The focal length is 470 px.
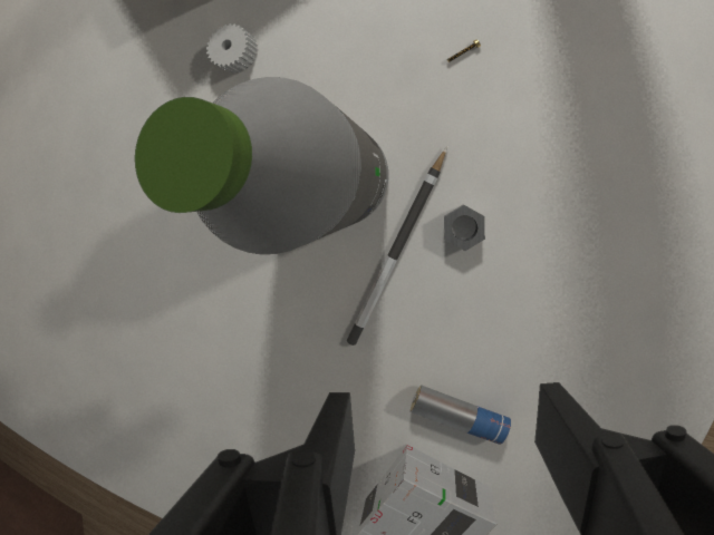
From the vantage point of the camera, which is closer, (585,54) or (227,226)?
(227,226)

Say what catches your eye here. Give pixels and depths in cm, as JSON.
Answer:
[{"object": "pencil", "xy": [396, 249], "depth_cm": 30.8}, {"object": "bolt", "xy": [466, 49], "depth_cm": 28.2}, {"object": "bottle", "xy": [285, 172], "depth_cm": 14.3}, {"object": "battery", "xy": [460, 415], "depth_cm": 30.6}, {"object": "nut", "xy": [474, 237], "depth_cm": 29.2}, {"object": "gear", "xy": [232, 48], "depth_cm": 29.0}]

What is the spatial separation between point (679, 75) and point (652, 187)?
0.291 feet

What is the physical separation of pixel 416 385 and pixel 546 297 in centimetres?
11.0

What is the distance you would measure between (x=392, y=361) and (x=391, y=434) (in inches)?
2.32

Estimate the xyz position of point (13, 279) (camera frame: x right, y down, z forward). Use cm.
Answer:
(-33.5, 1.1, 37.7)

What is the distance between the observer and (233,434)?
36.0 cm

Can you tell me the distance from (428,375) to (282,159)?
8.93 inches

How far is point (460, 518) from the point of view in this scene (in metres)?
0.29

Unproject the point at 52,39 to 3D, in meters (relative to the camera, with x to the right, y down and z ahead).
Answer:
(-0.280, -0.203, 0.333)

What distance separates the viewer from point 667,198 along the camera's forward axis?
27.8cm

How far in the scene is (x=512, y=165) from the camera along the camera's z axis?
0.963 feet

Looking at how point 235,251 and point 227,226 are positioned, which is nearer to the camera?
point 227,226

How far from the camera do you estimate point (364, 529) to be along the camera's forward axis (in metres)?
0.30

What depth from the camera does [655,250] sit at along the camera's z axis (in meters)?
0.28

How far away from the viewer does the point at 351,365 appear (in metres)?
0.33

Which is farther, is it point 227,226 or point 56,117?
point 56,117

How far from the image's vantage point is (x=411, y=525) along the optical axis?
29.7 cm
